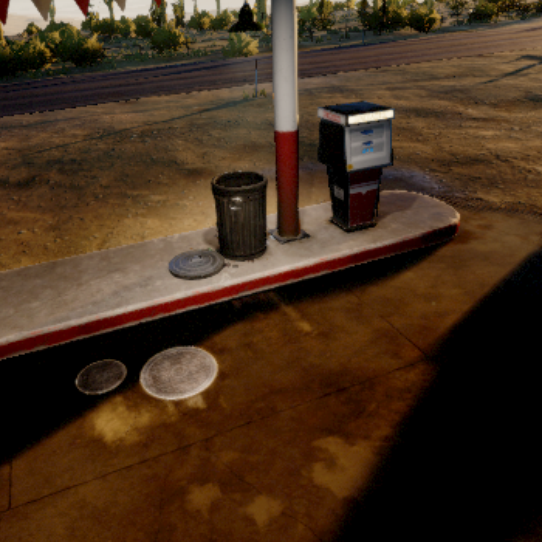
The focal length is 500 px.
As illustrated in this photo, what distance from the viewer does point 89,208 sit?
7.71 metres

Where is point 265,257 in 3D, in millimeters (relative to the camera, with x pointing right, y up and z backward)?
(-73, 191, -5838)

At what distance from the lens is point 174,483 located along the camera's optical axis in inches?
140

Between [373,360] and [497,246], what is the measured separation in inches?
111

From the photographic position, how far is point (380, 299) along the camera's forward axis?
5395 millimetres

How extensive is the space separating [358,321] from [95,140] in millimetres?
8322

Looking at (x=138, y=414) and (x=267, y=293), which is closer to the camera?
(x=138, y=414)

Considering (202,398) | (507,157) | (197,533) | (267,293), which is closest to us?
(197,533)

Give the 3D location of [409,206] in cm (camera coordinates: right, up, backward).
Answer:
(194, 95, -704)

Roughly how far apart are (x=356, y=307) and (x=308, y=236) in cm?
132

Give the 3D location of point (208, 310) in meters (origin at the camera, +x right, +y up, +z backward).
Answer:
(-0.67, -0.37, -5.29)

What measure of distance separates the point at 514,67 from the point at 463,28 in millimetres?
18581

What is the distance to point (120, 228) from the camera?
278 inches

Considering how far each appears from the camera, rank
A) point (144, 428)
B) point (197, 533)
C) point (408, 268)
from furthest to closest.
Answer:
point (408, 268) → point (144, 428) → point (197, 533)

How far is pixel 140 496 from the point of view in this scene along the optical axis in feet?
11.4

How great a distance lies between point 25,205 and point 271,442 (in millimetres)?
6173

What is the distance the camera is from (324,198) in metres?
7.96

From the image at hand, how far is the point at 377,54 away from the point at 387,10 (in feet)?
54.1

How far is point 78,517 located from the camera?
11.0 ft

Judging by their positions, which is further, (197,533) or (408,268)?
(408,268)

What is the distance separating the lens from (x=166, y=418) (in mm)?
4029

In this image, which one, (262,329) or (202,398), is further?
(262,329)

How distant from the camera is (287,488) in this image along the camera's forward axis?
11.5 ft
